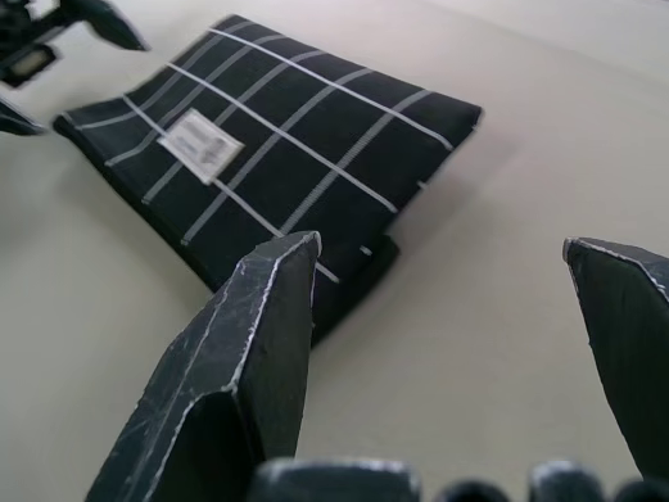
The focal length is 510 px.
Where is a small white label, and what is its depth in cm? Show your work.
Location: (195, 141)
Edges: (182, 164), (216, 127)
Apparent size = √((216 − 182)² + (164 − 127)²) = 50 px
True size ≈ 2.4 cm
Distance from the camera = focal length × true size / apparent size = 510 × 2.4 / 50 = 24.5 cm
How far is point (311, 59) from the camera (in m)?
0.255
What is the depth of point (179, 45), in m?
0.318
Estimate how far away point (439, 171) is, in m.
0.205
